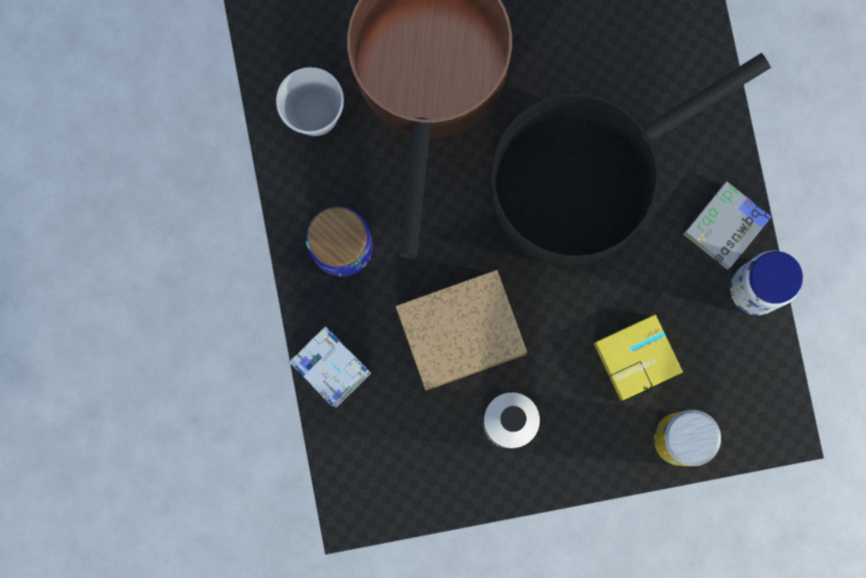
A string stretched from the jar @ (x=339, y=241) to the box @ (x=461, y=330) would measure 0.19 m.
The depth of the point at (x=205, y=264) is 3.05 m.
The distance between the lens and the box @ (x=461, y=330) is 2.08 m.
